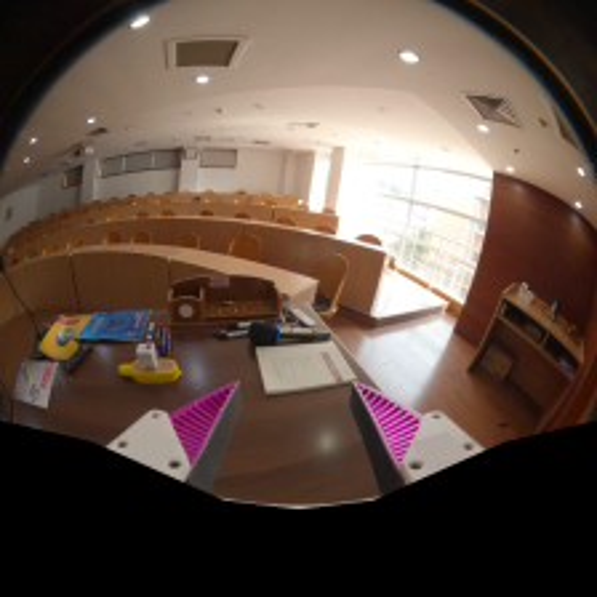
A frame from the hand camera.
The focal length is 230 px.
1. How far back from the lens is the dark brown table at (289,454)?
39 centimeters
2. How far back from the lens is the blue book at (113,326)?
63 centimeters
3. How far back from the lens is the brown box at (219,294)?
85 centimeters
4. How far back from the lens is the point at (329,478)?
35 centimeters
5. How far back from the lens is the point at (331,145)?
454 centimeters
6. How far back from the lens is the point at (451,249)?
351 centimeters
